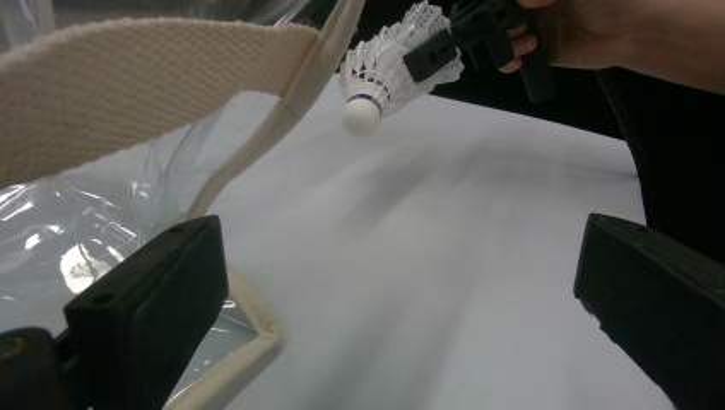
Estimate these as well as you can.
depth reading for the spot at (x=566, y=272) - 9.7 in.
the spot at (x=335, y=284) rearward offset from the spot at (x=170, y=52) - 5.9 in.
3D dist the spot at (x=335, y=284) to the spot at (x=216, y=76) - 5.9 in.
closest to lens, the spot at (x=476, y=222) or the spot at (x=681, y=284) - The spot at (x=681, y=284).
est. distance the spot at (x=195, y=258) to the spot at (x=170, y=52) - 1.6 in.
